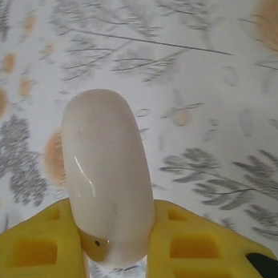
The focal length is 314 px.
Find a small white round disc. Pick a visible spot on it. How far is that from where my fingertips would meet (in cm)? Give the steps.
Where the fingertips would meet: at (115, 219), depth ≈ 9.3 cm
Small white round disc: at (99, 174), depth ≈ 7.1 cm
Ahead = object depth - fingertip depth = 7.1 - 9.3 = -2.2 cm
Right of the fingertips ≈ -0.4 cm
Down from the fingertips ≈ -1.9 cm
Distance = sqrt(ahead^2 + right^2 + down^2) = sqrt((-2.2)^2 + (-0.4)^2 + (-1.9)^2) = 2.9 cm
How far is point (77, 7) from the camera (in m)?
0.241
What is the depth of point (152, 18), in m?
0.194
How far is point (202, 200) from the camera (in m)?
0.159
